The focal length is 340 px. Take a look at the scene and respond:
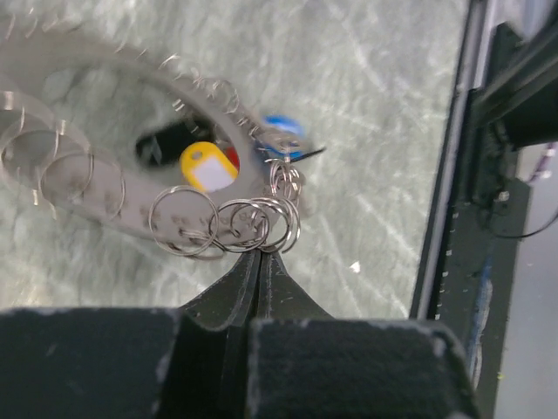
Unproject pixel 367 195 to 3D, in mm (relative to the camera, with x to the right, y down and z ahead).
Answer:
(74, -14, 282)

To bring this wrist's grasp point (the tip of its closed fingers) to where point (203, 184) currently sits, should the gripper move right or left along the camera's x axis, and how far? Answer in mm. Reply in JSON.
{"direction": "left", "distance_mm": 33}

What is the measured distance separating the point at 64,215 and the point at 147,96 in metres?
0.08

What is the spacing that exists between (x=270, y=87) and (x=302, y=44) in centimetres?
4.5

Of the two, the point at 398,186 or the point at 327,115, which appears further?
the point at 398,186

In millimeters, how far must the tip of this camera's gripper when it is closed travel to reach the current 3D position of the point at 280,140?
77

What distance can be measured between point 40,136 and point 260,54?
15.0cm

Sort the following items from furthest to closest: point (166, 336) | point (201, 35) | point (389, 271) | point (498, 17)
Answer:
point (498, 17) → point (389, 271) → point (201, 35) → point (166, 336)

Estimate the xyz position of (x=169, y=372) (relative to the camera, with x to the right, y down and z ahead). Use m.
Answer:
(-0.011, 0.016, 0.035)

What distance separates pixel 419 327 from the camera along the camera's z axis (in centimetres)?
3.3

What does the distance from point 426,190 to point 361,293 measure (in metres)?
0.12

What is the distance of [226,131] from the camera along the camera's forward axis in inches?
7.11

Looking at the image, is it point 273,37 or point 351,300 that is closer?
point 273,37

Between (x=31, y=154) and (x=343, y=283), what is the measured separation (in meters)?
0.22

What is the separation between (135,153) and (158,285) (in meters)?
0.08

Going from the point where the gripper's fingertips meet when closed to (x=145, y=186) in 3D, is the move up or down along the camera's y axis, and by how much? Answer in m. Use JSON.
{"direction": "up", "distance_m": 0.030}

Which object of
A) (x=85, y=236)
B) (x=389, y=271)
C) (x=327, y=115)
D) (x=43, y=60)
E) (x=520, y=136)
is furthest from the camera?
(x=520, y=136)

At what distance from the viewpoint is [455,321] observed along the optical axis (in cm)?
33.5

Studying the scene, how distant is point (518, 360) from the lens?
15.01 inches

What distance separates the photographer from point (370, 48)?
283 millimetres

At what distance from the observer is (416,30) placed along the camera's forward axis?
30.9cm

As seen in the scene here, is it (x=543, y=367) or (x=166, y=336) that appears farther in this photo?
(x=543, y=367)

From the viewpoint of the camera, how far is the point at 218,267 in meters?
0.22

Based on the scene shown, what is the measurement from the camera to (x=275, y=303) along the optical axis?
83 millimetres

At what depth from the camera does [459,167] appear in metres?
0.34

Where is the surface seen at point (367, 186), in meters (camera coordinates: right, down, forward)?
(0.074, -0.021, 0.282)

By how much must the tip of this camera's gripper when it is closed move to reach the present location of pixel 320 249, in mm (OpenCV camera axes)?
(38, 11, 111)
